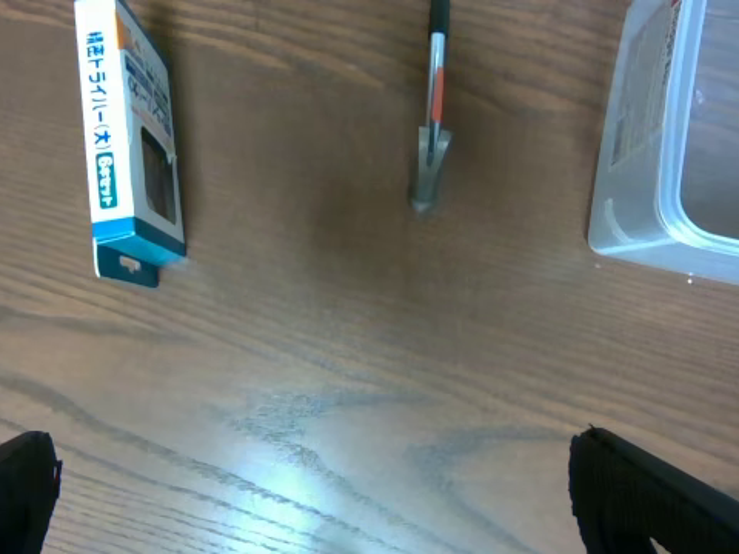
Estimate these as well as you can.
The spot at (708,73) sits 32 centimeters from the camera.
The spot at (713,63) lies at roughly 32 centimeters from the camera.
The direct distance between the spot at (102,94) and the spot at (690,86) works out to 26 centimeters.
